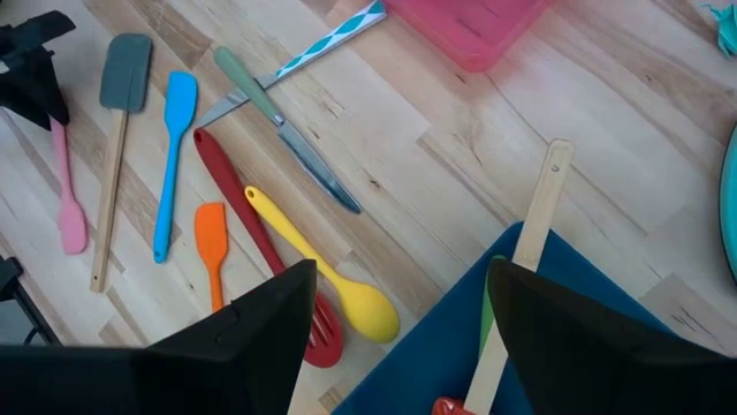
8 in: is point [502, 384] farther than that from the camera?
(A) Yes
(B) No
(A)
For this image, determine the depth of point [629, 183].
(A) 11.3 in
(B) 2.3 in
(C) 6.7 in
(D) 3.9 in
(A)
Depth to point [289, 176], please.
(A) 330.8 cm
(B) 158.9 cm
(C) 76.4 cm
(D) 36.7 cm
(D)
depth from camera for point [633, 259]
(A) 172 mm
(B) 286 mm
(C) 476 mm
(B)
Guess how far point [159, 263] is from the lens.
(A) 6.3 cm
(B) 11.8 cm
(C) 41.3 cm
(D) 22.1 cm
(C)
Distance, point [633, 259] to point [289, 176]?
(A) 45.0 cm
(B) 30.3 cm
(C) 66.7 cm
(B)
